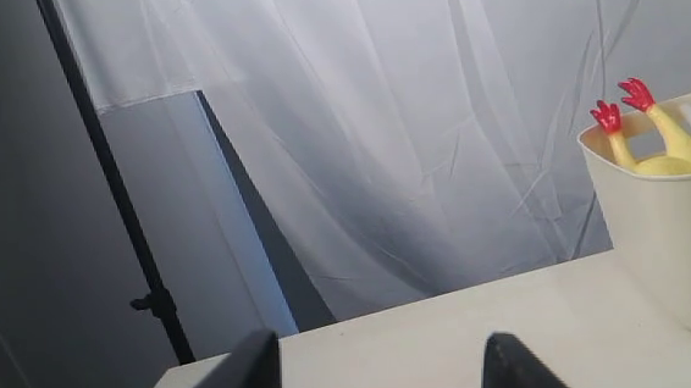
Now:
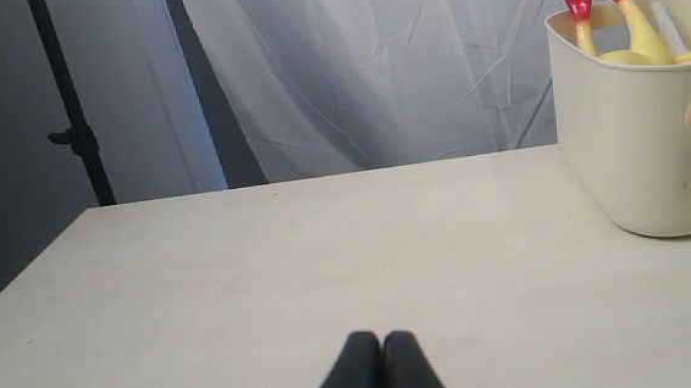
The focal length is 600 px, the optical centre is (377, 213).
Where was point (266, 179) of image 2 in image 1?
[334, 318]
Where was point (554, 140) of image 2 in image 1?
[610, 246]
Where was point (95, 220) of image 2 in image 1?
[176, 380]
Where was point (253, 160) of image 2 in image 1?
[319, 299]
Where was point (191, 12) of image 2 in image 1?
[250, 173]
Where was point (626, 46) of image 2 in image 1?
[662, 151]
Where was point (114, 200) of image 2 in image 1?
[193, 357]
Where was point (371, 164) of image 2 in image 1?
[434, 289]
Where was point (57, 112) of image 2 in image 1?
[137, 280]
